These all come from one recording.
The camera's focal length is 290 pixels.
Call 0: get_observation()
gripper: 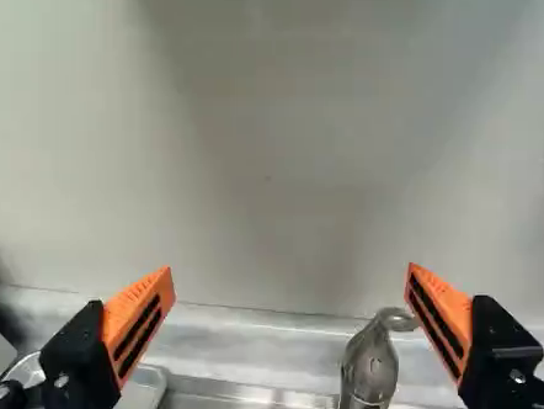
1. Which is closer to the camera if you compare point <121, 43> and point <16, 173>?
point <121, 43>
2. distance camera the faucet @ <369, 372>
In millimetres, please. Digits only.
237
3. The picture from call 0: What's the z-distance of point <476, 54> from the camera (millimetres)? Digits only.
200
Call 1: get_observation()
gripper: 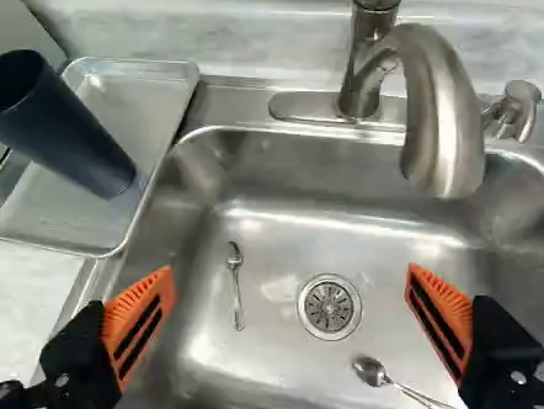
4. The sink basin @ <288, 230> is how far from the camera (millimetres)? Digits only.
580
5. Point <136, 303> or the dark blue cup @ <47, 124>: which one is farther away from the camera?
dark blue cup @ <47, 124>
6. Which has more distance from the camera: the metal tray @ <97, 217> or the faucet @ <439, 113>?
metal tray
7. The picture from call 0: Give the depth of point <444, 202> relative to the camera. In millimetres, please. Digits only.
267
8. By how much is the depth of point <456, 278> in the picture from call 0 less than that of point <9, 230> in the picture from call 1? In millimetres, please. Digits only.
90
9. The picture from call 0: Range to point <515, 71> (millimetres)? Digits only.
201
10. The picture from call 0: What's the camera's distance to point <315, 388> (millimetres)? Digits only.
399
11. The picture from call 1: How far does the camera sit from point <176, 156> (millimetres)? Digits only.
445
